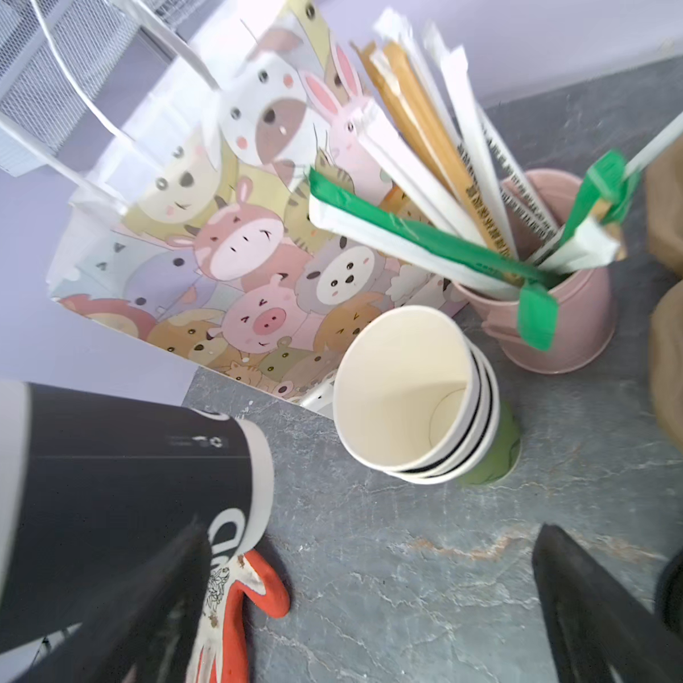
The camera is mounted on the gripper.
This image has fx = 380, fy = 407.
### How far must I push the gripper forward so the fingertips line up with the pink cup at column 583, row 333? Round it. Answer in a sentence.
The fingertips would draw level with the pink cup at column 583, row 333 after a forward move of 17 cm.

### Relative to the gripper, how far over to the left or right is the pink cup at column 583, row 333? Round it. Answer in a sentence.
With respect to the gripper tips, the lateral displacement of the pink cup at column 583, row 333 is 14 cm to the right.

